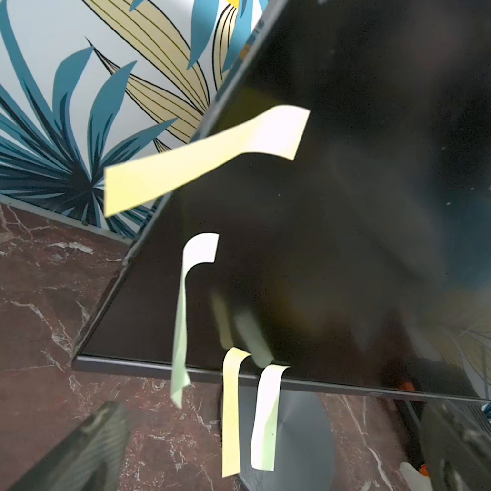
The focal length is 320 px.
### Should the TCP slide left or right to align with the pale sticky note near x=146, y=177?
left

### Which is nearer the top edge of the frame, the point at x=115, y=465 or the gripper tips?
the gripper tips

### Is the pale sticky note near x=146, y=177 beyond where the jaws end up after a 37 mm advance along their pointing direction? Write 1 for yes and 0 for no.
0

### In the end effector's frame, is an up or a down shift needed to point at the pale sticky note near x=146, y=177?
up

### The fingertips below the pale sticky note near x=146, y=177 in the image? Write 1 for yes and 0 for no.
1

